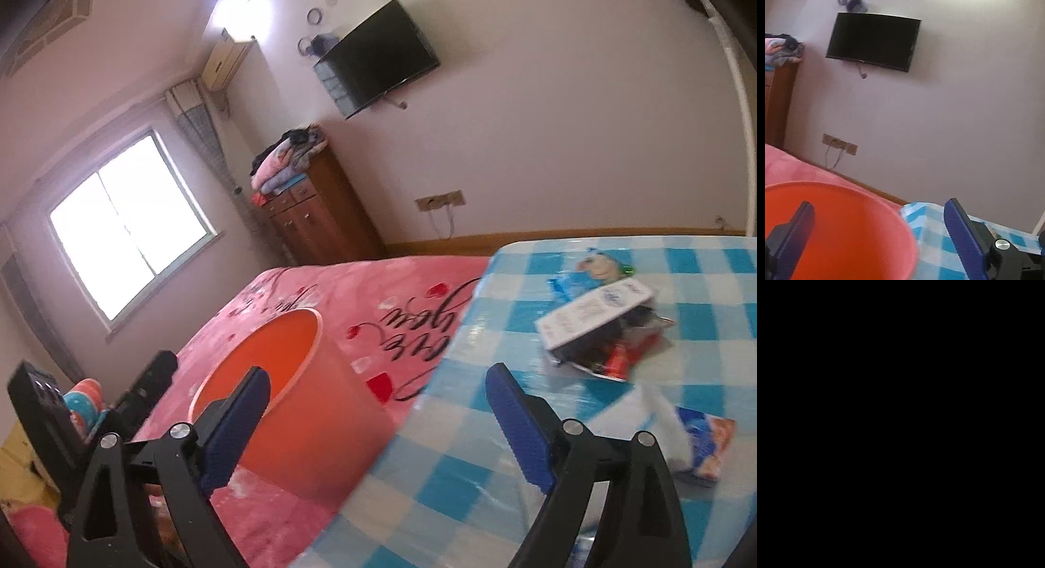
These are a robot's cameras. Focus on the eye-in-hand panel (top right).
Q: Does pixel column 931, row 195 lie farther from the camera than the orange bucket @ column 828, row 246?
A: yes
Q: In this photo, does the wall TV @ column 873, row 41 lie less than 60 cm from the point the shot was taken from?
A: no
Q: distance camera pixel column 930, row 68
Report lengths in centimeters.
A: Roughly 148.3 cm from the viewpoint.
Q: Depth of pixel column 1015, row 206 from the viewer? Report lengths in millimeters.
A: Around 1467 mm.
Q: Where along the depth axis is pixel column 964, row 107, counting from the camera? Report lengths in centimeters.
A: It's roughly 147.1 cm from the lens.
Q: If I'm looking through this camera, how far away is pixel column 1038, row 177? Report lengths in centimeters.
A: Roughly 139.8 cm from the viewpoint.
